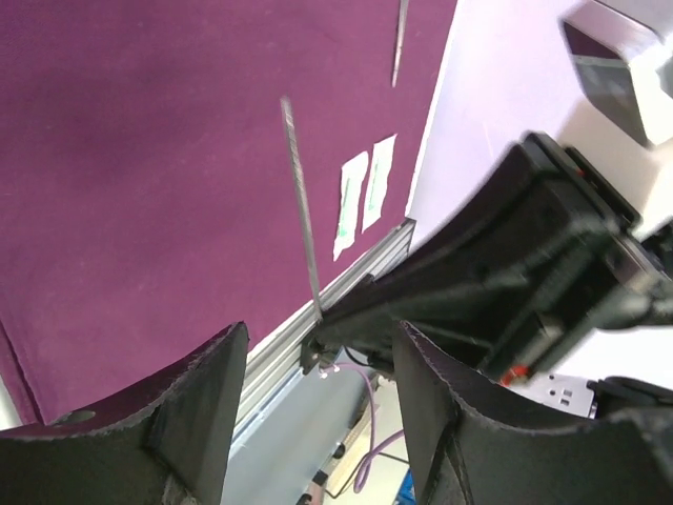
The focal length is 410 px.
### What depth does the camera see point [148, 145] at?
0.221m

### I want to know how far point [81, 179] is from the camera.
0.195m

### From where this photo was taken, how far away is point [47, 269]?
0.197m

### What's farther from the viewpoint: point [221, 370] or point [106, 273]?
point [106, 273]

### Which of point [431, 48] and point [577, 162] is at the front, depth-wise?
point [577, 162]

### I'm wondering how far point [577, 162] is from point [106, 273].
0.240m

